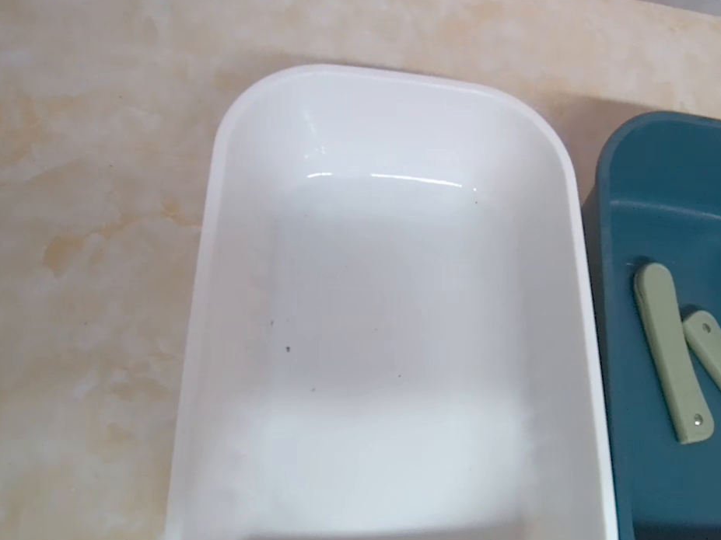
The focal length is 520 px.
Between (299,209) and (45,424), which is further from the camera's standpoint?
(299,209)

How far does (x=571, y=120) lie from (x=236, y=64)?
0.696ft

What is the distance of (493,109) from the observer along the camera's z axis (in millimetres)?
266

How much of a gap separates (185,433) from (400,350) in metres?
0.12

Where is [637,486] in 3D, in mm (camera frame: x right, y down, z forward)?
(146, 106, 246)

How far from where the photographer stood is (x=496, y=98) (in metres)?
0.26

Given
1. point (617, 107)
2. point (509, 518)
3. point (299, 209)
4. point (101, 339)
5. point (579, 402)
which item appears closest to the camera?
point (579, 402)

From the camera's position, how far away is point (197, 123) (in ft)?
1.07

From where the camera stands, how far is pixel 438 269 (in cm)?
29.0

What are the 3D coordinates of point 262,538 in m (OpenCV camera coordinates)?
(-0.042, 0.114, 0.236)

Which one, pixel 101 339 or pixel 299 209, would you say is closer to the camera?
pixel 101 339

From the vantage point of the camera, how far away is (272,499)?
243 millimetres

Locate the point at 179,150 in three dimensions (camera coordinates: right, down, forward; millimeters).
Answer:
(-95, -59, 317)

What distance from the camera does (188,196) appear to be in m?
0.31

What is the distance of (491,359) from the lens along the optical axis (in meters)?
0.27

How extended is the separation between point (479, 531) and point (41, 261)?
0.25 meters

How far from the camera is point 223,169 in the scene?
23.5 cm

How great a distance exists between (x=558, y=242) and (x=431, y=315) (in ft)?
0.25

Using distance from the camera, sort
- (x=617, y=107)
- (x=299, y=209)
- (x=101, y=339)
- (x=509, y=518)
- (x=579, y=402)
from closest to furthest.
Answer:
(x=579, y=402) < (x=509, y=518) < (x=101, y=339) < (x=299, y=209) < (x=617, y=107)

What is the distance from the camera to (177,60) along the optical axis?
341 mm

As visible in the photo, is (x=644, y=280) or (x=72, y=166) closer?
(x=644, y=280)

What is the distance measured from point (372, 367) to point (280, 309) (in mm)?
55

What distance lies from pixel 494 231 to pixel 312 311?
0.11 m
